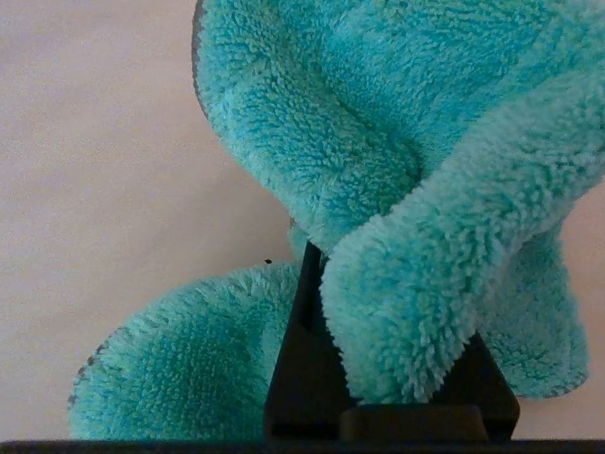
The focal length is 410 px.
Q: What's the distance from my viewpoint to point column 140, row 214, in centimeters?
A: 13.2 centimeters.
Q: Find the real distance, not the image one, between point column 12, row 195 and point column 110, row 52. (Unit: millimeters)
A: 65 millimeters.
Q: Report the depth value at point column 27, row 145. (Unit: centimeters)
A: 13.7 centimeters.
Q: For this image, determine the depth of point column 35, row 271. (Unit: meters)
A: 0.121 meters.
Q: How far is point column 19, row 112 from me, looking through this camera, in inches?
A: 5.6 inches.
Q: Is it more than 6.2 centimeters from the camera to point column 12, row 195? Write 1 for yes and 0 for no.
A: 1
